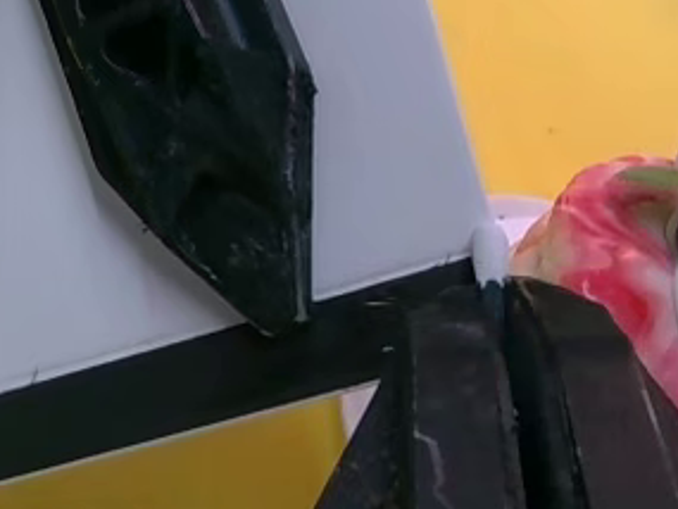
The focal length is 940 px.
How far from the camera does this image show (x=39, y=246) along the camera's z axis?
0.119 metres

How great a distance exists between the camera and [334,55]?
11.0cm

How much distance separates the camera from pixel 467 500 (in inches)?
2.55

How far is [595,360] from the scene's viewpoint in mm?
78

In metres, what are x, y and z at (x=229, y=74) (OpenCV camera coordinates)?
(-0.012, -0.020, 0.102)

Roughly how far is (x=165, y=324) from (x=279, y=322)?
16mm

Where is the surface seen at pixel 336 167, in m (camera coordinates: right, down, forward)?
(0.000, -0.010, 0.108)

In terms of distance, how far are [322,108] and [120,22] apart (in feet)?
0.083

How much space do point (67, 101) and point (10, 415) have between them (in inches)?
1.56

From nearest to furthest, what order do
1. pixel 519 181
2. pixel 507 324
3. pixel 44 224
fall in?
pixel 507 324, pixel 44 224, pixel 519 181

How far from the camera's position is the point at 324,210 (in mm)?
108

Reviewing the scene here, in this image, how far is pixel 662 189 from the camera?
0.582 feet

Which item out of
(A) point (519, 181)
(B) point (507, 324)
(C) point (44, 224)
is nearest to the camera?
(B) point (507, 324)

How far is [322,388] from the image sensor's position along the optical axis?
0.106 meters

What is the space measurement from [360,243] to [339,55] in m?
0.023

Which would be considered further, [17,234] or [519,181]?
[519,181]

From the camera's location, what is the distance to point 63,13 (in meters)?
0.111

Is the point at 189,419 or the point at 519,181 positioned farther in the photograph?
the point at 519,181

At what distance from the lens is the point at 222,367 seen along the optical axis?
10.9 centimetres

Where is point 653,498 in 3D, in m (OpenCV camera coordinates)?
(0.022, 0.017, 0.064)

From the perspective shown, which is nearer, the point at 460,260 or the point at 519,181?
the point at 460,260

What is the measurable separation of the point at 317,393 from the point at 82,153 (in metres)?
0.043
